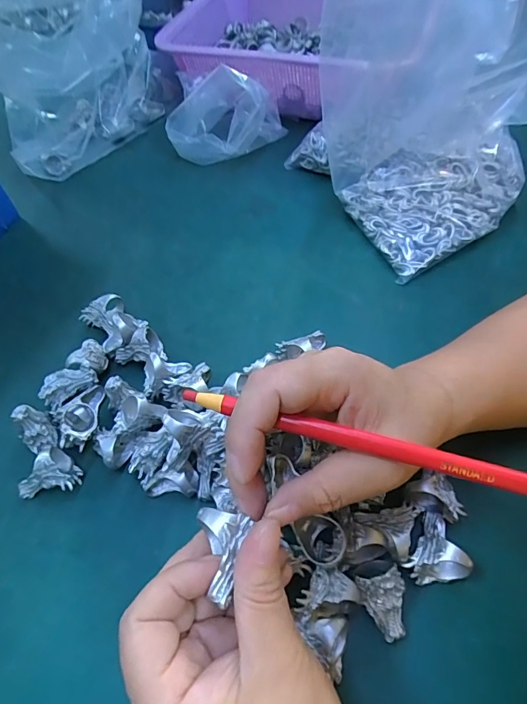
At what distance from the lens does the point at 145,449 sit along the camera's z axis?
0.276m

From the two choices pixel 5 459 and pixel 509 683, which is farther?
pixel 5 459

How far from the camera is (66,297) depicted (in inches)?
15.16

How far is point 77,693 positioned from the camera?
0.746 ft

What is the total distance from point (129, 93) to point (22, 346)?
0.365 m

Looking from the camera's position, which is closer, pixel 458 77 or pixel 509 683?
pixel 509 683

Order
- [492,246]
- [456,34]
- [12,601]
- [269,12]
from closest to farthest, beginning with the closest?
[12,601] → [456,34] → [492,246] → [269,12]

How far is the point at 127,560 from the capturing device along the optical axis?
10.39 inches

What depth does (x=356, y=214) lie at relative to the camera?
1.313ft

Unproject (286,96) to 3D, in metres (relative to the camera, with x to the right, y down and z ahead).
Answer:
(0.026, -0.296, 0.481)

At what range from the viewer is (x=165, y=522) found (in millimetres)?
274

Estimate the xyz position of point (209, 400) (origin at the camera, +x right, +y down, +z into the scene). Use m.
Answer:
(-0.025, 0.022, 0.189)

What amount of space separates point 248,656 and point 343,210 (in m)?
0.372

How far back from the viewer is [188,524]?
0.890 ft

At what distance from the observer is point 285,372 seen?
0.568 feet

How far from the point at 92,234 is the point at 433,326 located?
1.131ft

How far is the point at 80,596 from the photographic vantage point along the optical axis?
0.829 ft

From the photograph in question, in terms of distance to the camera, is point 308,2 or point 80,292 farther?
point 308,2

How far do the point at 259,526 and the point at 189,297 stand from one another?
249mm

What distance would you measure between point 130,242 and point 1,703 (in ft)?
1.183

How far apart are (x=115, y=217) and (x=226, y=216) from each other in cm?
12.2

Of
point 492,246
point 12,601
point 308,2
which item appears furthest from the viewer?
point 308,2

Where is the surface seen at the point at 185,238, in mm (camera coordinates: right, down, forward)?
(-78, -113, 414)
